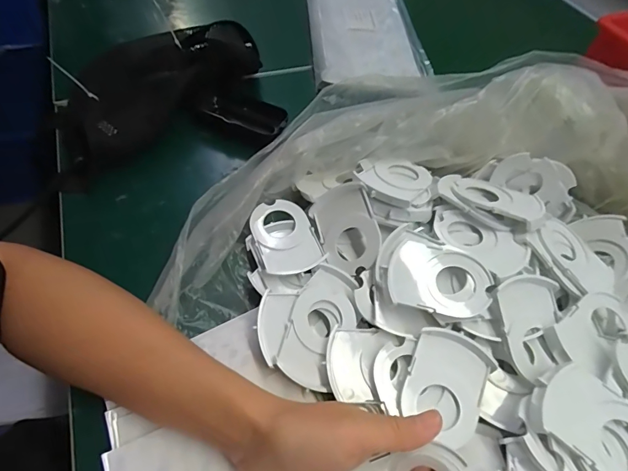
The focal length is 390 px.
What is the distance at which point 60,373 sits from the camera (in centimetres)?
26.1

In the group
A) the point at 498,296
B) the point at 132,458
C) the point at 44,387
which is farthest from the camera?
the point at 44,387

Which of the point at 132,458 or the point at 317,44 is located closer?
the point at 132,458

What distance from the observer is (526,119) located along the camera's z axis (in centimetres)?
37.2

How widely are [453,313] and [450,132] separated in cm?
17.1

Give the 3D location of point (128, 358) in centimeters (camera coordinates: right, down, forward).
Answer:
(-12.3, 8.1, 25.2)

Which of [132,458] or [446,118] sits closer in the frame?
[132,458]

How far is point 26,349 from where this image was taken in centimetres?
25.8

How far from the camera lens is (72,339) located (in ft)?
0.838

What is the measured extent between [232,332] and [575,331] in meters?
0.262

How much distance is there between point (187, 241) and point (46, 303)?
4.48 inches

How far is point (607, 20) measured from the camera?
576 mm

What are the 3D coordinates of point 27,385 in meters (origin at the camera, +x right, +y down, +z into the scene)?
(-0.741, 0.388, 0.969)

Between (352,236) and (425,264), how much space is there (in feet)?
0.235

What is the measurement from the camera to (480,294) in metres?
0.307

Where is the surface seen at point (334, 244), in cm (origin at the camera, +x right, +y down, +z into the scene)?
(1.8, 0.8, 36.0)

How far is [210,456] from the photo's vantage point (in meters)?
0.263

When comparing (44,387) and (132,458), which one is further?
(44,387)

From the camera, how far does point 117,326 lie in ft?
0.854

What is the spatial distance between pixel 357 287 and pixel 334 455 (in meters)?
0.142

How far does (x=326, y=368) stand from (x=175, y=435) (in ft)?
0.379

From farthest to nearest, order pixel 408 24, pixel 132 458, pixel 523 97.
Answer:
pixel 408 24 > pixel 523 97 > pixel 132 458

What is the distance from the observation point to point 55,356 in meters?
0.256
